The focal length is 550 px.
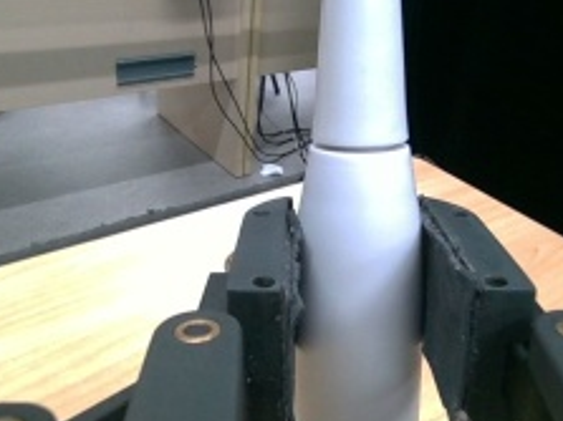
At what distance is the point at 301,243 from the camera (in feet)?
0.318

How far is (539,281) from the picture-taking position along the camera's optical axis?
0.404 m

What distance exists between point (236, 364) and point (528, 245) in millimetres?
433

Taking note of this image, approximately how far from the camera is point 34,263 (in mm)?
374

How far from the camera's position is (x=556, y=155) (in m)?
0.836

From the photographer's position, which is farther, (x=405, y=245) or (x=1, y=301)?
(x=1, y=301)

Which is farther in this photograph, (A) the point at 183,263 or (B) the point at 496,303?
(A) the point at 183,263

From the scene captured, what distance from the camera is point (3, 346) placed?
0.310 metres

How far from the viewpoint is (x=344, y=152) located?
9.2 centimetres

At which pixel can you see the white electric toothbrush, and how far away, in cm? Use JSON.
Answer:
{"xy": [359, 228], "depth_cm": 9.1}

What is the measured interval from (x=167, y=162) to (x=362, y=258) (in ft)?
5.680

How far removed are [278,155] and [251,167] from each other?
0.443 feet

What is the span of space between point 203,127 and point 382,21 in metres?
1.760

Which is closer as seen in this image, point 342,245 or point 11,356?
point 342,245

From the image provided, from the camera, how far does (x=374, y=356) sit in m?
0.095

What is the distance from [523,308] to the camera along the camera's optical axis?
0.074 metres

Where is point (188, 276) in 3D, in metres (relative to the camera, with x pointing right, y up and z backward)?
(-0.064, -0.045, -0.377)

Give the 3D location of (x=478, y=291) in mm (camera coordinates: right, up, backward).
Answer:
(27, -11, -74)
